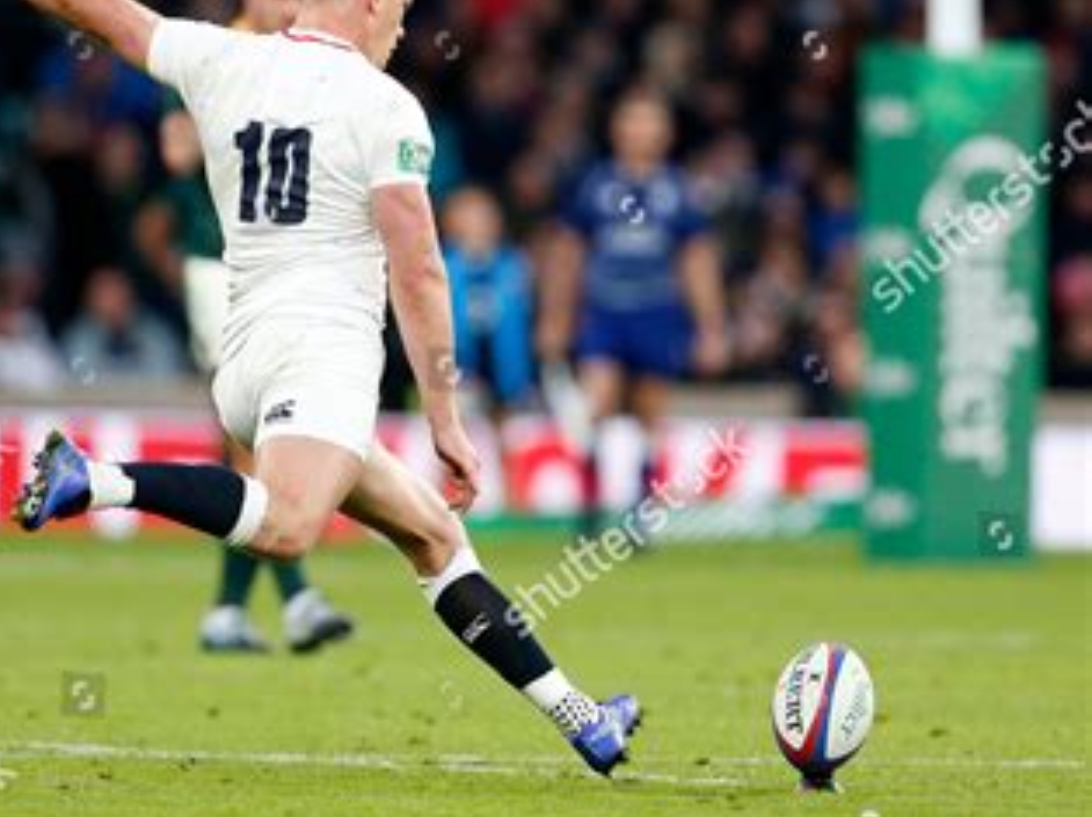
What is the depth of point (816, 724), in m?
9.555
